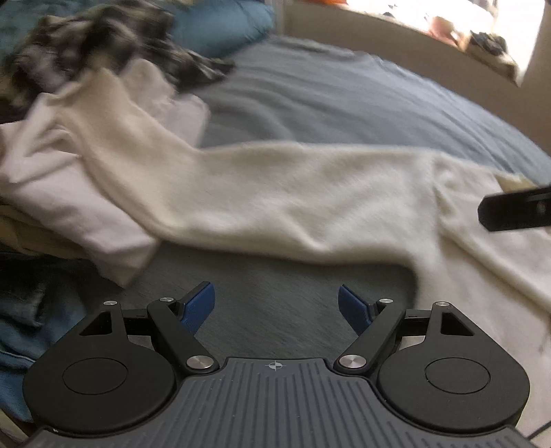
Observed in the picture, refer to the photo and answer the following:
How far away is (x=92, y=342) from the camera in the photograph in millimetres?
63

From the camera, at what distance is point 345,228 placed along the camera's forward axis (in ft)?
0.76

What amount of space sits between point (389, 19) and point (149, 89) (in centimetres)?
145.2

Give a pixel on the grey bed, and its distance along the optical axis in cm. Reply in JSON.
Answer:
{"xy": [344, 103], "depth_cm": 41.2}

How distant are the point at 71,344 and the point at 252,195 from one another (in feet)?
0.69

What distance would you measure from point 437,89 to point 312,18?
3.353ft

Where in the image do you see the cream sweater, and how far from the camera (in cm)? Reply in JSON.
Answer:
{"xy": [310, 193], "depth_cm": 25.6}

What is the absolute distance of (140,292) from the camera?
193mm

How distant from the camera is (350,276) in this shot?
0.697 ft

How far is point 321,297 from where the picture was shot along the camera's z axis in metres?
0.20

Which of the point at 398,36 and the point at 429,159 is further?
the point at 398,36

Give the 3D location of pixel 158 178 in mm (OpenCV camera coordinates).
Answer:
(-123, -52, 246)

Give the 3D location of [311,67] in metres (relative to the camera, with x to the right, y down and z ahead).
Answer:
(0.084, -0.382, 0.527)

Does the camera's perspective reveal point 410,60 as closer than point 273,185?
No

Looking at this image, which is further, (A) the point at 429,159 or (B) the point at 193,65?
(B) the point at 193,65

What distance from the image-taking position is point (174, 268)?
0.685 feet

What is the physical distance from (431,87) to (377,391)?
2.738 feet

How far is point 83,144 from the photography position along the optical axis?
181mm

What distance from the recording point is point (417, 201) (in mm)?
258
